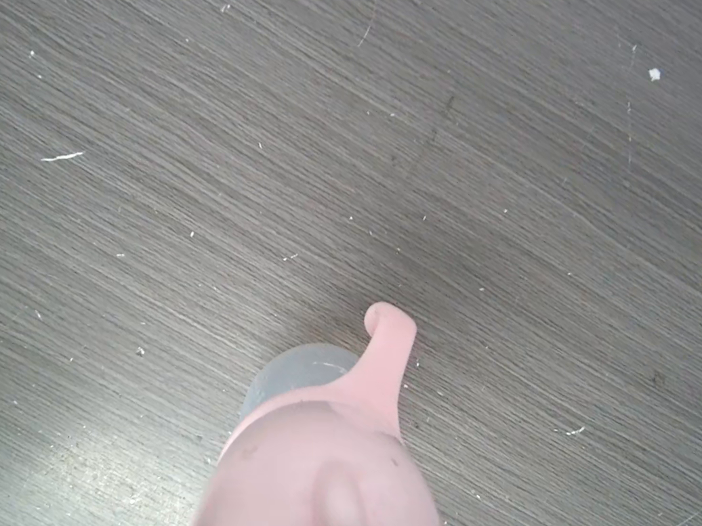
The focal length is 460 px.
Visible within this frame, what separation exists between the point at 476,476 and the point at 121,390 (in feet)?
0.716

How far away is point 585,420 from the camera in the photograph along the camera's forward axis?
0.899ft

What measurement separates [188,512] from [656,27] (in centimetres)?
39.7

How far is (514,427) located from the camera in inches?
10.70

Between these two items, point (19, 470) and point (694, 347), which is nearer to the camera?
point (19, 470)

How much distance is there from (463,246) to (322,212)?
0.087m

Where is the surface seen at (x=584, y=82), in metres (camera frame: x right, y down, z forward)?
(0.143, -0.102, 0.289)

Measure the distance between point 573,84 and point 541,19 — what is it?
42 millimetres

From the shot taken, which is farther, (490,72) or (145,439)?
(490,72)

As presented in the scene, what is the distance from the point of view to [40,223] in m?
0.269

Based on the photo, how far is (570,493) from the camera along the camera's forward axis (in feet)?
0.888

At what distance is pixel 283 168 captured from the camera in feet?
0.906

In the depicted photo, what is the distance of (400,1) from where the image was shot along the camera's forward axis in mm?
287

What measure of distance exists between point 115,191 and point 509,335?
0.814 feet

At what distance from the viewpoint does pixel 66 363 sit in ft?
0.865

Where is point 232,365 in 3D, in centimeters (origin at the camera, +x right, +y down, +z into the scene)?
(-7.1, 5.8, 26.7)

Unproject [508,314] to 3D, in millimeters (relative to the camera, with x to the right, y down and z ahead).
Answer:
(96, 30, 277)

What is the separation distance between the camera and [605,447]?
273 millimetres

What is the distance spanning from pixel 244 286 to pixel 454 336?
0.129 m

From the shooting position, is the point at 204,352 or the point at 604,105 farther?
the point at 604,105

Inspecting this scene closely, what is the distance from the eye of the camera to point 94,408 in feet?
0.860
